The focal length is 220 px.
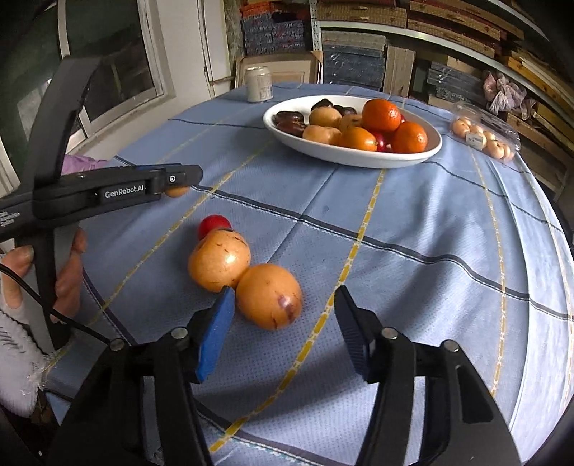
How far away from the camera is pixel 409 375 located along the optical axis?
46mm

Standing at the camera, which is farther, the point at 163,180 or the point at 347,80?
the point at 347,80

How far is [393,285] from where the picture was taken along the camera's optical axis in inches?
5.49

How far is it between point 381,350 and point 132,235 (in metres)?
0.235

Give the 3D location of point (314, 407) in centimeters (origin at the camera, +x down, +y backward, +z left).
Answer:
(9.1, -9.0, -1.7)

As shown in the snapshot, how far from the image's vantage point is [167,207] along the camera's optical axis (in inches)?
8.55

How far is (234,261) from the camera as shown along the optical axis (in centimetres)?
12.8

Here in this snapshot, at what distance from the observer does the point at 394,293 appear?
135mm

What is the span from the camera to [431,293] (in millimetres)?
123

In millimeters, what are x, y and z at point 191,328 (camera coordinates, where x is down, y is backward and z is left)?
(36, -76, 36)

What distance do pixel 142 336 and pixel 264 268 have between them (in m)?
0.106

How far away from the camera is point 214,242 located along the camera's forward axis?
0.127 m

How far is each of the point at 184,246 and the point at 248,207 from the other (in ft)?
0.226

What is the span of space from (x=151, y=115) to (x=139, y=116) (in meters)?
0.079

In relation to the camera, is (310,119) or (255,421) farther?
(310,119)

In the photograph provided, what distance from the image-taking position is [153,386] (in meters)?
0.099

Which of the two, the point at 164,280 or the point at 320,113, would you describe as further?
the point at 320,113
